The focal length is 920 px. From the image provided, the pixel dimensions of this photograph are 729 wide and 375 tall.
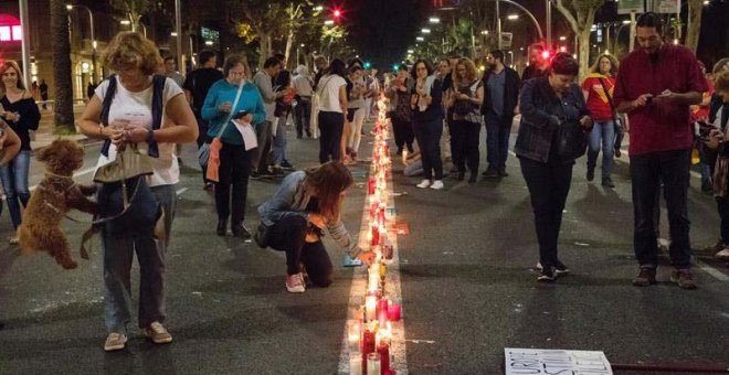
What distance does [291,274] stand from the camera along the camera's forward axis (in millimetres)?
6562

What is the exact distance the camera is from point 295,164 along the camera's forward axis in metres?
15.9

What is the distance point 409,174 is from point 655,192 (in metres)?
7.25

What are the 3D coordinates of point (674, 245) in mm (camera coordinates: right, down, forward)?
(2251, 421, 6656)

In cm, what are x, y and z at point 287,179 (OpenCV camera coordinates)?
(-55, -6, 661)

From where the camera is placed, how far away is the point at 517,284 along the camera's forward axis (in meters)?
6.78

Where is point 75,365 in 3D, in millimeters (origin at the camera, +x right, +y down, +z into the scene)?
(-1550, 957, 4918)

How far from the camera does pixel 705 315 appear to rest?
583cm

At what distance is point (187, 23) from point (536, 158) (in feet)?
188

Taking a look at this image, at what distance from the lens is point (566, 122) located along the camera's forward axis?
6.80 m

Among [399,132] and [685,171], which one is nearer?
[685,171]

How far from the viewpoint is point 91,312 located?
605 centimetres

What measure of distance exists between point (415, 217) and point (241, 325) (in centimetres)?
452

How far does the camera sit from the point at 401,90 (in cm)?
1448

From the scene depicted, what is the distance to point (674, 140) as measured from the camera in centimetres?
646

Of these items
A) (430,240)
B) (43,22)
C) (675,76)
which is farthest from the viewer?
(43,22)

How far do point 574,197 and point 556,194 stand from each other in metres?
4.77

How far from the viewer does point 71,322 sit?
580 centimetres

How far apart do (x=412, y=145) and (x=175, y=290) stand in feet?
35.2

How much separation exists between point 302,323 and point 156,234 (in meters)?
1.11

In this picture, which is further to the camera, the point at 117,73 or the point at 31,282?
the point at 31,282

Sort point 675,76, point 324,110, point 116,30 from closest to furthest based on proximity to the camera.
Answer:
point 675,76
point 324,110
point 116,30
